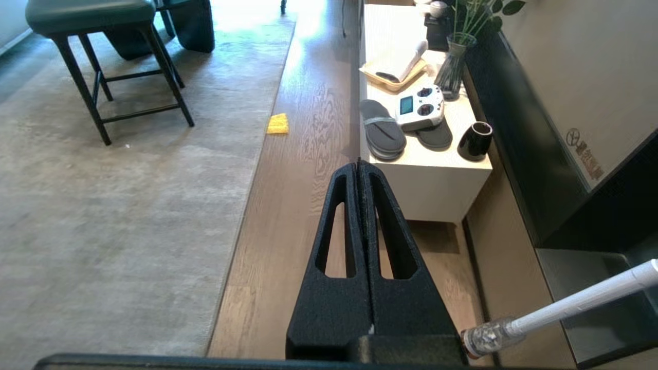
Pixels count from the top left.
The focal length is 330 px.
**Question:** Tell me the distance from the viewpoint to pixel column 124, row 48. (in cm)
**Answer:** 197.6

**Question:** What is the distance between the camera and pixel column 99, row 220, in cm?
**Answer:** 133.4

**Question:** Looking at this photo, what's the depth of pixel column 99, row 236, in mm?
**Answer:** 1285

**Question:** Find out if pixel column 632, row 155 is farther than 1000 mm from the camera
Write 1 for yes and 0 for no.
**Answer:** 0

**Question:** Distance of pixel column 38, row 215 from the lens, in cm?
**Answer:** 133.8

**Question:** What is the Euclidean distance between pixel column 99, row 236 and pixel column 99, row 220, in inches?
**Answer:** 3.3

